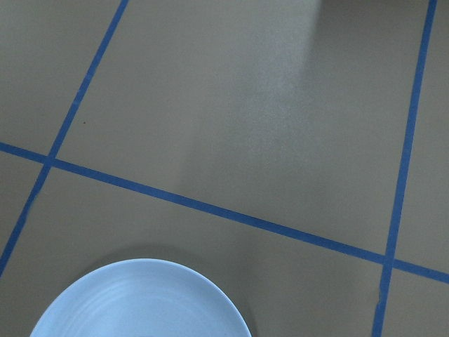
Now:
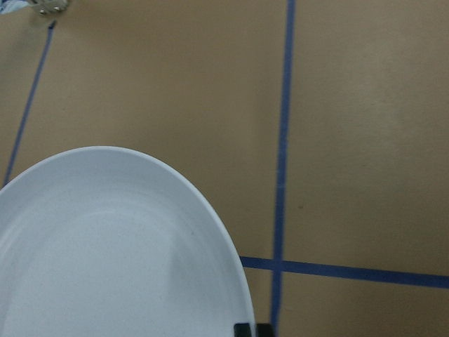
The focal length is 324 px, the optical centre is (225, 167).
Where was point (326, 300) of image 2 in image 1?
[22, 179]
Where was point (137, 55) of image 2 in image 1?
out of view
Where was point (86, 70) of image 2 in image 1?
out of view
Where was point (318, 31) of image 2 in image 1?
out of view
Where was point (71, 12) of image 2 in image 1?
out of view
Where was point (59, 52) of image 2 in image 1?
out of view
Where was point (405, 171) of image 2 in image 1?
[117, 105]
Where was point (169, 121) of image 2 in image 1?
out of view
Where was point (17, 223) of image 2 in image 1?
out of view
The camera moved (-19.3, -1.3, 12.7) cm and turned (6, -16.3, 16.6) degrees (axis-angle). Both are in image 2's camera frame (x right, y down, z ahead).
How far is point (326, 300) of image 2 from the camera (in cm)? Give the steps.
In image 1: (22, 179)
Lens distortion: small
Without the rotation = (22, 179) rotated by (-6, 16.3, -16.6) degrees = (145, 249)
Parallax in x = 145 - 326 = -181 px
Pixels from centre = 145 - 225 = -80 px
Depth = (focal length × move right - pixels from centre × move ahead) / parallax = (324 × (-19.3) - (-80) × 12.7) / (-181) = (-6253.2 - (-1016)) / (-181) = -5237.2 / (-181) = 28.9 cm
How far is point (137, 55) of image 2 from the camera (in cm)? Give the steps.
In image 1: out of view, so can't triangulate
Depth by eye ≈ 47.4 cm
